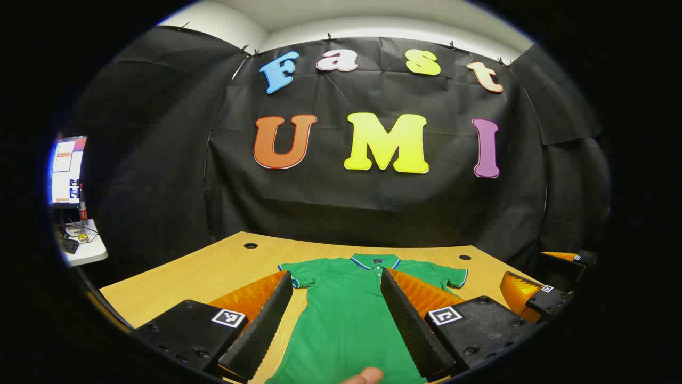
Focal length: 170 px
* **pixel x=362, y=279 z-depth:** 41 centimeters
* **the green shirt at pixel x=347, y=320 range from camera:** 24 centimeters
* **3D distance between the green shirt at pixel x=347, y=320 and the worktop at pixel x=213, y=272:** 37 centimeters
